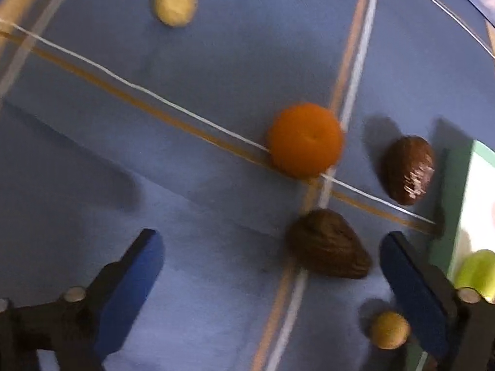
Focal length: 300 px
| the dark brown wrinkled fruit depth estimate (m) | 0.136 |
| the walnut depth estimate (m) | 0.142 |
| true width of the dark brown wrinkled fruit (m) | 0.031 |
